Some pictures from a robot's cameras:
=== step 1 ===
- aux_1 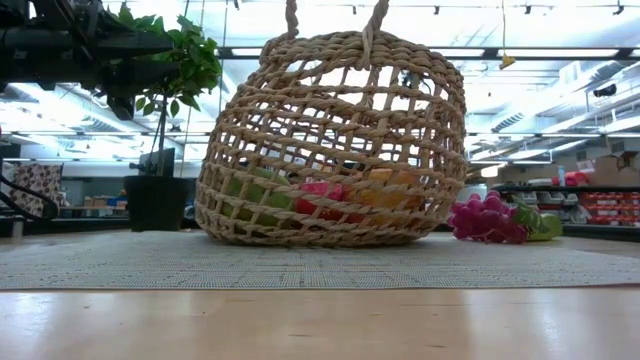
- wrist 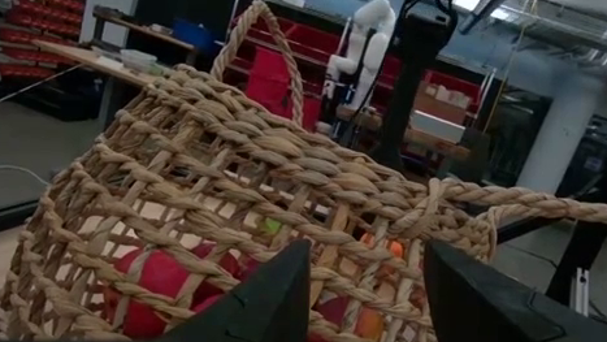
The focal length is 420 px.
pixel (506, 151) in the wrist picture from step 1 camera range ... 4.41 m
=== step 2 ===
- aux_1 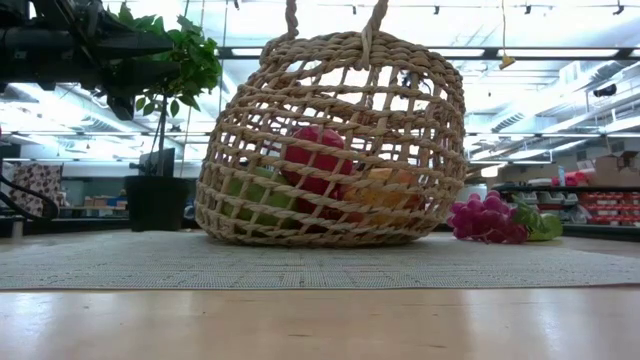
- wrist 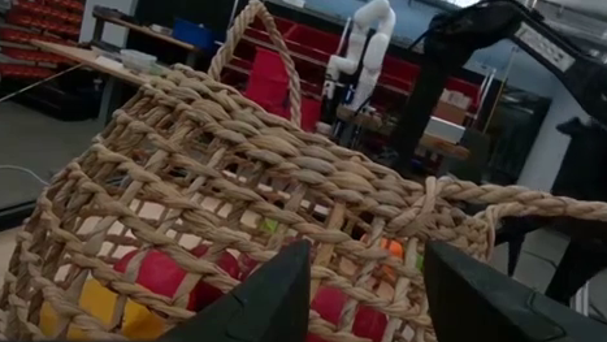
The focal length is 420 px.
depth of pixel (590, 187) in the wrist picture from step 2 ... 0.48 m
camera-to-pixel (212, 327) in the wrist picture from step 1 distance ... 0.06 m
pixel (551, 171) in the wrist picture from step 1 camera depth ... 4.26 m
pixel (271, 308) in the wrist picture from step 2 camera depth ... 0.07 m
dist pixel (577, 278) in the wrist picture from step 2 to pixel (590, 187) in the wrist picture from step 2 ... 0.14 m
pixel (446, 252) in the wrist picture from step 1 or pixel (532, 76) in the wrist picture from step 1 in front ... pixel (446, 252) in the wrist picture from step 1
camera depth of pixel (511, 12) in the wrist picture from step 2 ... 0.58 m
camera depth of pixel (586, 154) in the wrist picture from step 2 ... 0.50 m
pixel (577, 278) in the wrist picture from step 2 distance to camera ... 0.53 m
